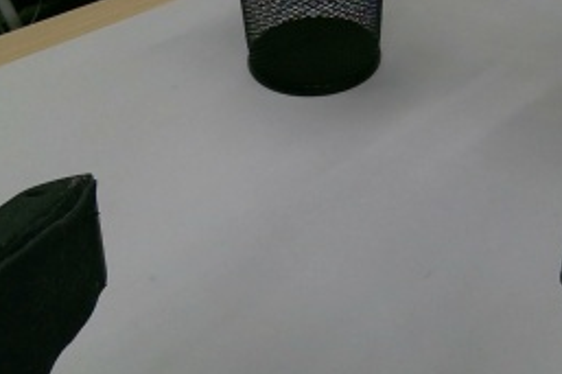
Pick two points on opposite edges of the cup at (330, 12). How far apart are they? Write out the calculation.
Real size ≈ 7.6 cm
Endpoints: (243, 12), (381, 12)
Apparent size = 381 - 243 = 138 px
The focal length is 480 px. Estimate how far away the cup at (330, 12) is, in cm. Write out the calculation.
Distance from the camera = focal length · real size / apparent size = 480 · 7.6 / 138 = 26.4 cm
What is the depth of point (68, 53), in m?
0.327
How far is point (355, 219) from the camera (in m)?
0.211
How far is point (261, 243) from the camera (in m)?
0.205
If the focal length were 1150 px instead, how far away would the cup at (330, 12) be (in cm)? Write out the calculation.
Distance from the camera = focal length · real size / apparent size = 1150 · 7.6 / 138 = 63.3 cm
